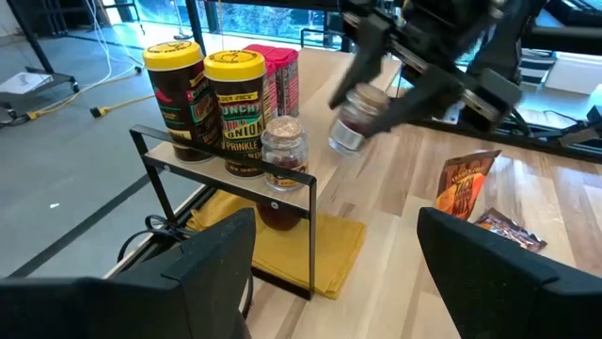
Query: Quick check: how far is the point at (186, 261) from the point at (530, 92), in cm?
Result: 323.7 cm
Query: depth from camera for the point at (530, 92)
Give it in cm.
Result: 255.4 cm
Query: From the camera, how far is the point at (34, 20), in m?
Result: 3.324 m
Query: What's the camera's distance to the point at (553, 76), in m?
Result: 2.583 m
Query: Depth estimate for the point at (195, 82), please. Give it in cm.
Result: 26.7 cm
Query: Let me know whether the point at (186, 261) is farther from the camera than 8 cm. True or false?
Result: false
